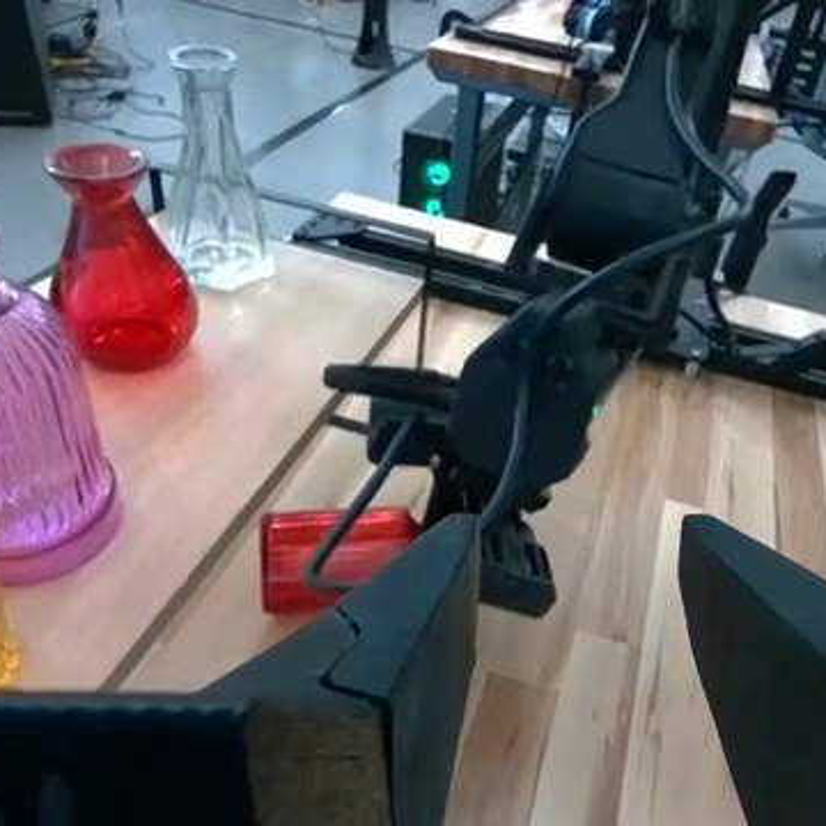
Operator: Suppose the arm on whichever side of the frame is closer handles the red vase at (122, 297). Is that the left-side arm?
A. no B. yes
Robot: B.
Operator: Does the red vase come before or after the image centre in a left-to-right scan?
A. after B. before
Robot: B.
